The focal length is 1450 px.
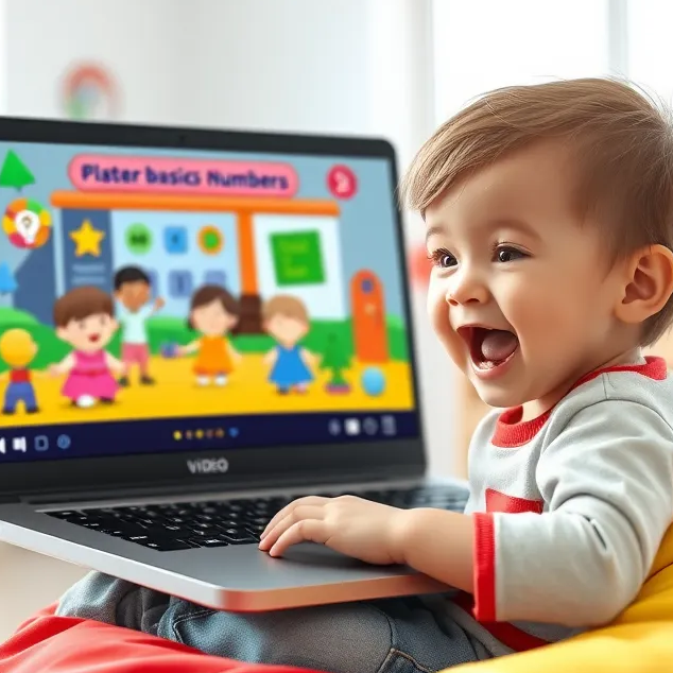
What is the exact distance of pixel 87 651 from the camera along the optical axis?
107cm

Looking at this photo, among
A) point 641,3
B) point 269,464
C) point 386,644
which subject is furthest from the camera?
point 641,3

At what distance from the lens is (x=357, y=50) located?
5.69 metres

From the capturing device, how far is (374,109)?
5.64 meters

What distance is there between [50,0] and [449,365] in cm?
210

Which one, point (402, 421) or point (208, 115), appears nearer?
point (402, 421)

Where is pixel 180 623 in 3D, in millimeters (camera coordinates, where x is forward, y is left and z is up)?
(1145, 123, -227)

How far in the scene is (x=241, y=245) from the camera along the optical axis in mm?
1611

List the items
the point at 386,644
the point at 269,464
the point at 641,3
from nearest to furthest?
the point at 386,644 → the point at 269,464 → the point at 641,3

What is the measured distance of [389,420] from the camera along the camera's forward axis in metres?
1.64

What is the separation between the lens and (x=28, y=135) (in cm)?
150

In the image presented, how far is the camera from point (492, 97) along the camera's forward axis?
1.18 meters

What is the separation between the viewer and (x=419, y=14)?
595 centimetres

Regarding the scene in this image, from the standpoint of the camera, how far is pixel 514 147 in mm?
1124

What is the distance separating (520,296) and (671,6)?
4.61 m

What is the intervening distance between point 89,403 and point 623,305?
1.95 feet

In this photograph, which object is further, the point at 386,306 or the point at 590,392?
the point at 386,306

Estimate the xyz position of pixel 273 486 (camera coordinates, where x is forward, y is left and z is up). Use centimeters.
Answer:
(152, 7, -16)

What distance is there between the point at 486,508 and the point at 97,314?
1.72 feet

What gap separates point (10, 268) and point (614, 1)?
4437mm

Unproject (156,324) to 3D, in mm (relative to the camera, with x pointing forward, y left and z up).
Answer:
(1553, 192, 13)

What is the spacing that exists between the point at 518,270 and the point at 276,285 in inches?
21.6

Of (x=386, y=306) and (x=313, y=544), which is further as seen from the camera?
(x=386, y=306)
